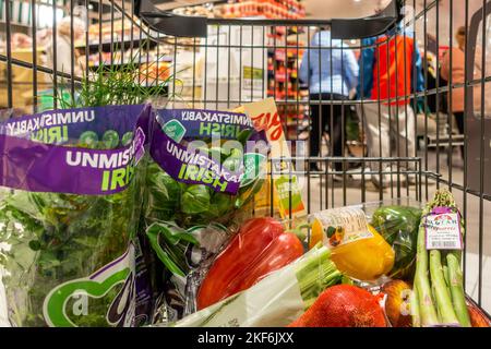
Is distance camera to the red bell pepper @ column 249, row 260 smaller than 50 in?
yes
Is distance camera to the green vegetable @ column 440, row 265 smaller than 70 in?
yes
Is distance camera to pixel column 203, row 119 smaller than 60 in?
yes
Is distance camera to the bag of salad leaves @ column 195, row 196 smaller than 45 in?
yes
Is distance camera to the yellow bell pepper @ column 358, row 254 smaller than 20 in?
no
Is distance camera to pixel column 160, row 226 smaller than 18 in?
no
